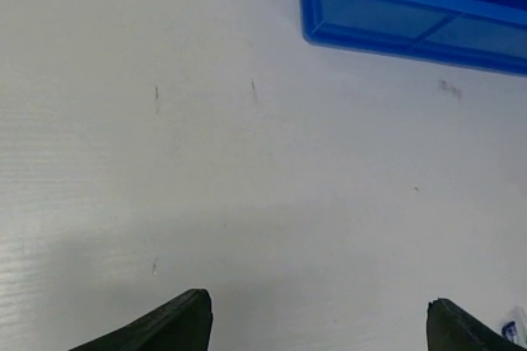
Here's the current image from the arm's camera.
<question>how far ahead of the gripper tips is the blue tray located at 458,9 along its axis
A. 19 inches B. 38 inches C. 77 inches D. 9 inches</question>
<answer>D.</answer>
<question>The blue tray located at 458,9 - right of the hand or not?
A. No B. Yes</question>
<answer>B.</answer>
